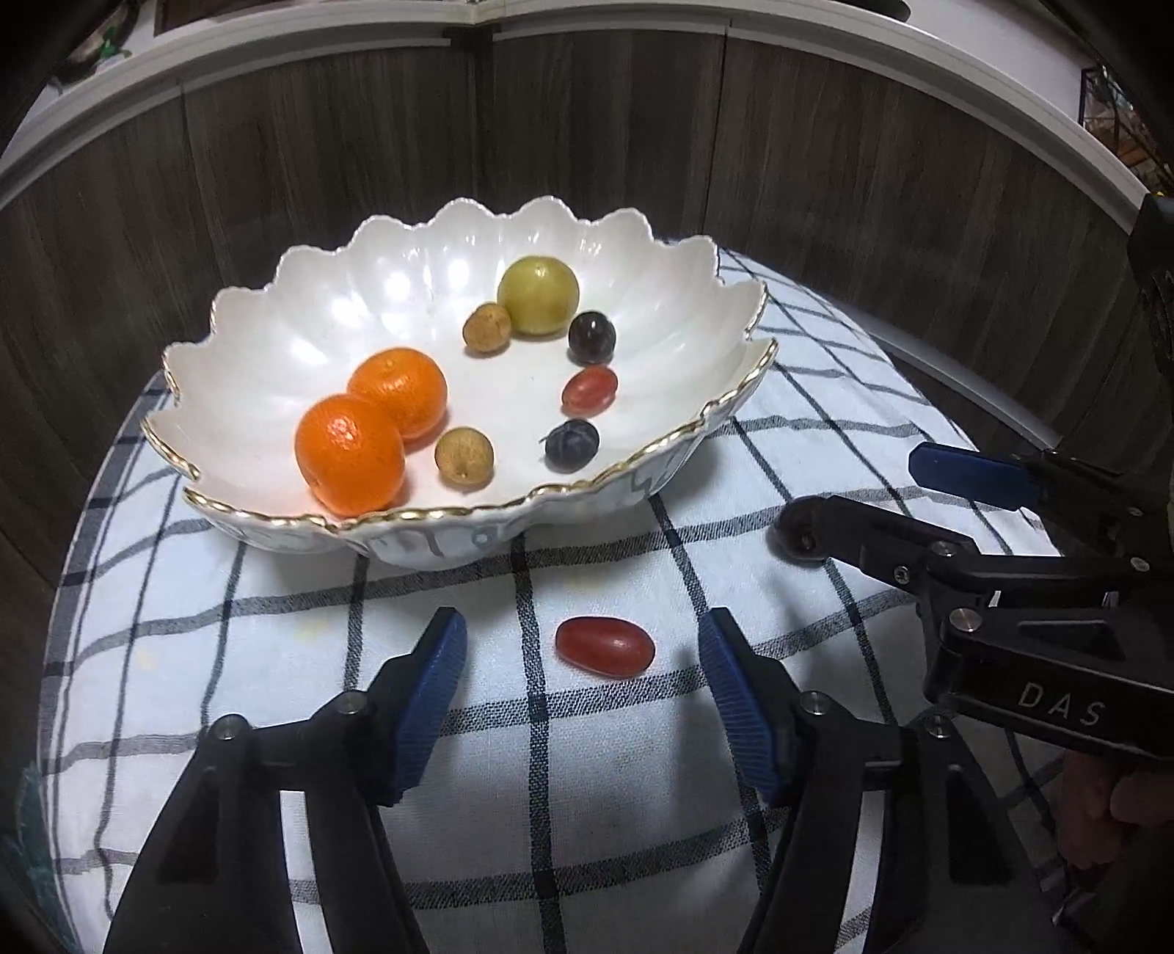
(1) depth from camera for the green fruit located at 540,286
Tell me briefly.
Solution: Approximately 222 millimetres.
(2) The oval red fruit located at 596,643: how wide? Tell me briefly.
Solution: Just about 17 millimetres.
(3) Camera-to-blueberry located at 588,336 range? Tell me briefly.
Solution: Looks like 218 millimetres.
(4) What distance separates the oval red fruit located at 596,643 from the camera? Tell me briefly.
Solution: Estimated at 127 millimetres.
